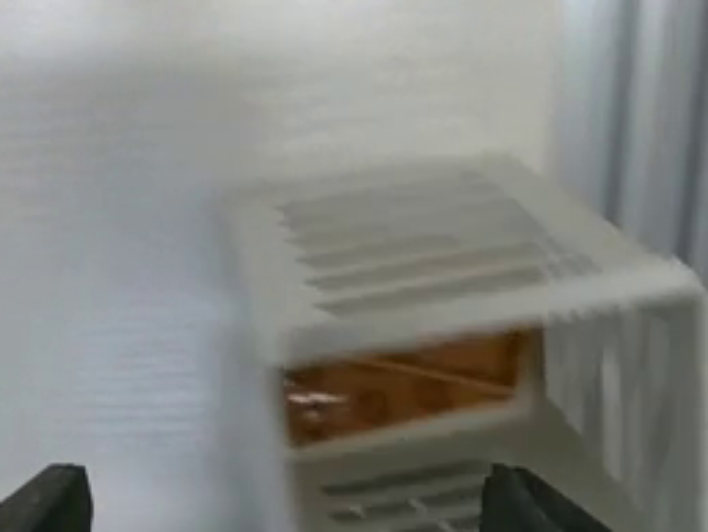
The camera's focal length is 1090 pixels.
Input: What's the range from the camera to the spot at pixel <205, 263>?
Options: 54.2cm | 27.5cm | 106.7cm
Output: 27.5cm
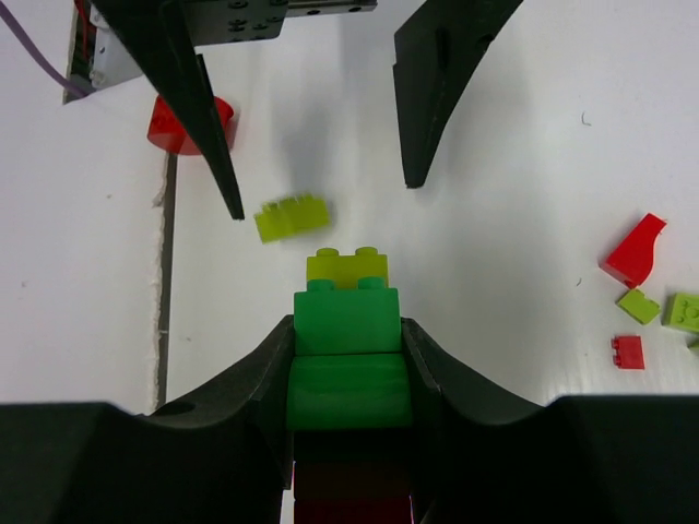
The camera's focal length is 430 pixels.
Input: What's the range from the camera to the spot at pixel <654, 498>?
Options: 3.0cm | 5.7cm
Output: 3.0cm
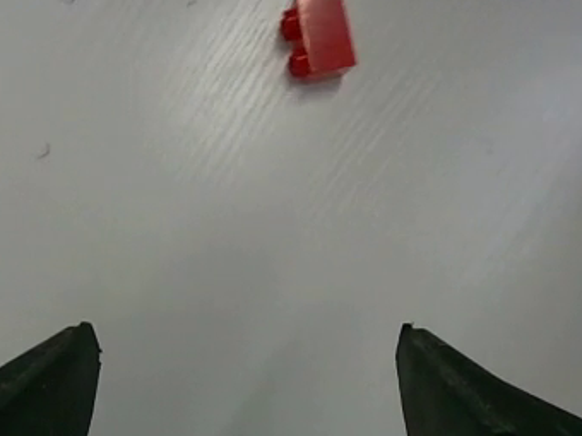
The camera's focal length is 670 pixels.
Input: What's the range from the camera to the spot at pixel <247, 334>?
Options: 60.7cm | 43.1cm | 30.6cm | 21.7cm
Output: 30.6cm
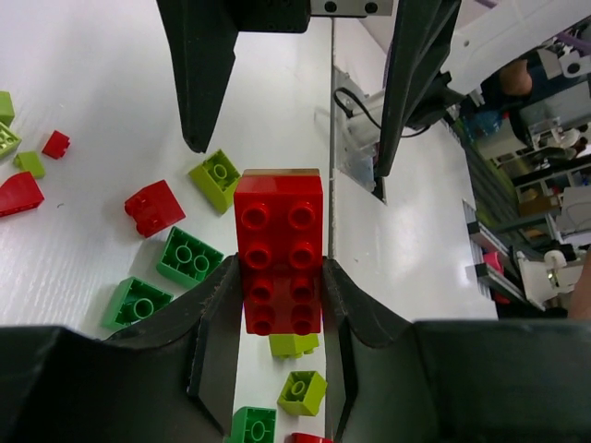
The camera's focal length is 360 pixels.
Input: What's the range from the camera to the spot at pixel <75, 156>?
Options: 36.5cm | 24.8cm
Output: 24.8cm
